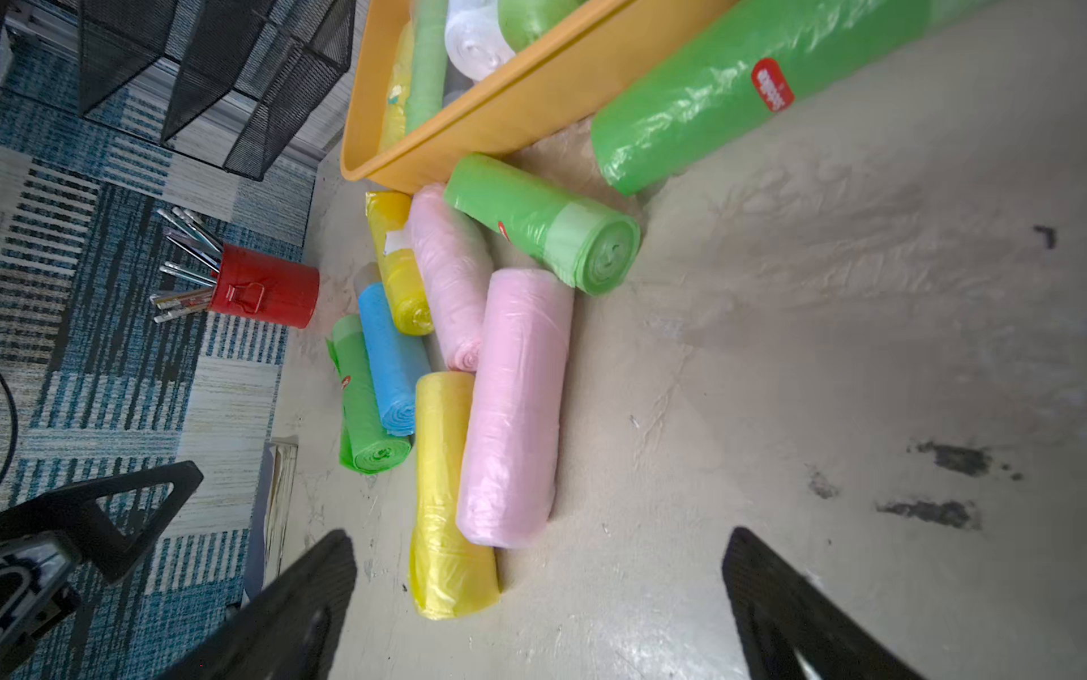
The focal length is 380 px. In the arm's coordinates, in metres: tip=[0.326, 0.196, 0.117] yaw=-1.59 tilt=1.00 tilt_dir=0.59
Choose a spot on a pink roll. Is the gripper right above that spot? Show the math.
Pink roll: pixel (512, 407)
Where the gripper would land: (697, 515)
Gap right in the picture ~ -0.074 m
Gap up in the picture ~ 0.047 m
Picture right, in the arm's axes = (cos(yaw), sin(yaw)) = (cos(-1.59), sin(-1.59)) = (-0.019, -1.000)
Picture up, in the arm's axes = (-sin(yaw), cos(yaw)) = (1.000, -0.019)
Move = gap right * picture right + gap up * picture up = -0.074 * (-0.019, -1.000) + 0.047 * (1.000, -0.019) = (0.048, 0.073) m
New position = tip + move = (0.326, 0.196) + (0.048, 0.073) = (0.374, 0.269) m
Length of the move = sqrt(0.048**2 + 0.073**2) = 0.087 m
Lined up (within 0.02 m)? 0.087 >= 0.02, so no
